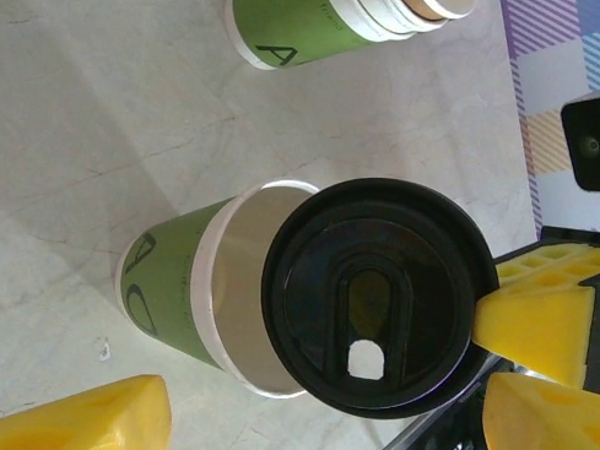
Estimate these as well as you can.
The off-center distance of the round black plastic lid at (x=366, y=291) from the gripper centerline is 1.5 cm to the right.
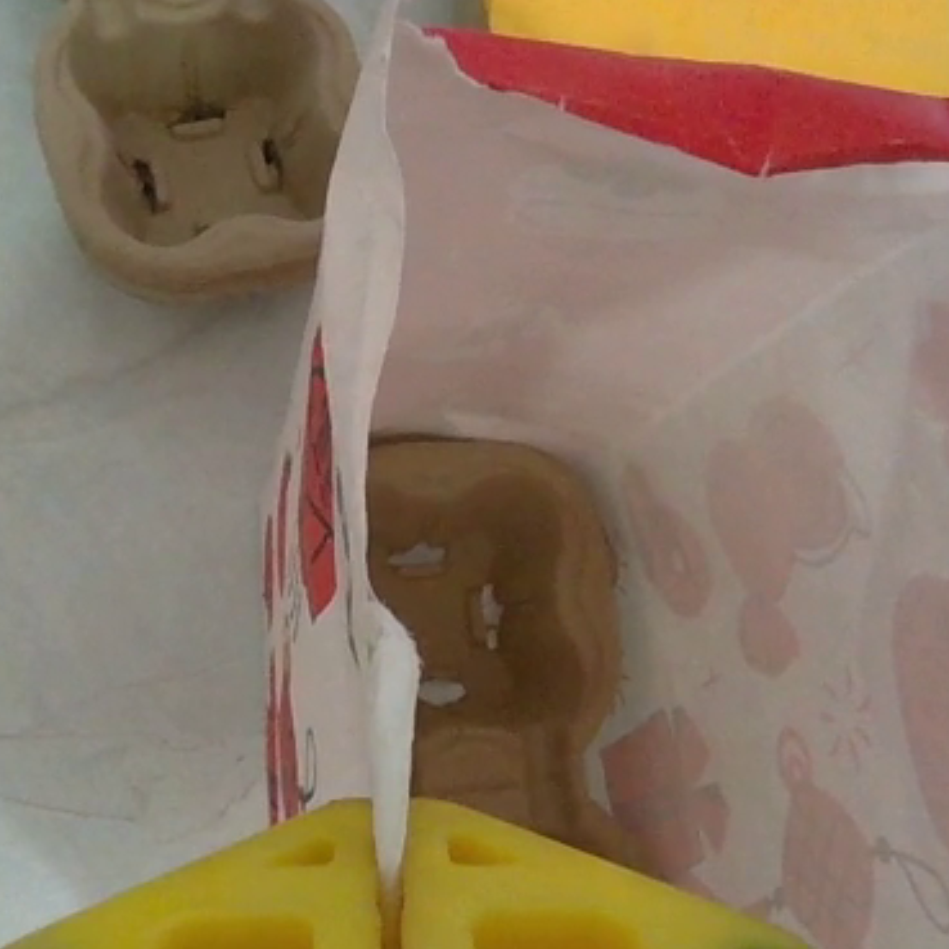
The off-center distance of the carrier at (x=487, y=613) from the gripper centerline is 3.7 cm to the right.
